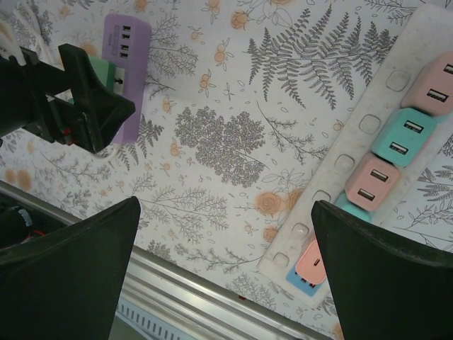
<question>State whether the gripper appears to the left or right of the teal plug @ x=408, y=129 in the photo.</question>
<answer>left</answer>
<question>In the camera image, which side of the white power strip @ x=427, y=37 is the gripper on: left or right?</question>
<answer>left</answer>
<question>For reaching the teal plug, does the white power strip go up or down in the picture?</question>
<answer>down</answer>
